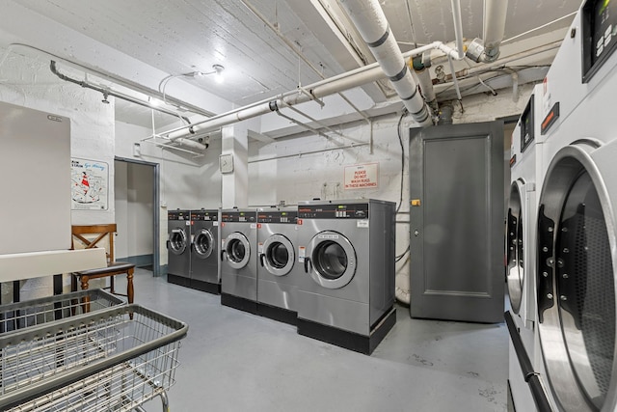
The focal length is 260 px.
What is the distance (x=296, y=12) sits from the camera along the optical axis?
6.19ft

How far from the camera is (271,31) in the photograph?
247 cm

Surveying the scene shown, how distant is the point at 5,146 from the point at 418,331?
10.7 feet

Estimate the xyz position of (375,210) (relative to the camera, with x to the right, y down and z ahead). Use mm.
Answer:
(621, 45, 2451)

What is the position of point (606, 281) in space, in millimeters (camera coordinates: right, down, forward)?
(761, 192, 674)

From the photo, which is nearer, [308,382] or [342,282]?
[308,382]

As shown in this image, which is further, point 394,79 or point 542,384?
point 394,79

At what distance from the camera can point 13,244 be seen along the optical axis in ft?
3.30

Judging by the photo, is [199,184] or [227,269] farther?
[199,184]

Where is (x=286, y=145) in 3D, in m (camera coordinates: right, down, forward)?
(-0.40, -1.11, 4.83)

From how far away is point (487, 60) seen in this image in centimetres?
197

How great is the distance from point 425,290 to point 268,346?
1.87 m

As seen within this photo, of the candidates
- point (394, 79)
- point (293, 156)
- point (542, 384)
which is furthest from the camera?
point (293, 156)

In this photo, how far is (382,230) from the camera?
264 cm

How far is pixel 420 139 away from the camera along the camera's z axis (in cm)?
312

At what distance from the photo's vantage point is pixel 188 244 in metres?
4.35

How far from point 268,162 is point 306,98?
8.31 feet

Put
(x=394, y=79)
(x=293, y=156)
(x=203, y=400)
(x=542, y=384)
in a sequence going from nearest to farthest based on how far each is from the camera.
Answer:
(x=542, y=384), (x=203, y=400), (x=394, y=79), (x=293, y=156)

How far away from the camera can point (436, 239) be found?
306cm

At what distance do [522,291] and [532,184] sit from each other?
51cm

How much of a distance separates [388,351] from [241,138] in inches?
143

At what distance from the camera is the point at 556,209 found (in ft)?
2.80

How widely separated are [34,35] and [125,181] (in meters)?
3.96
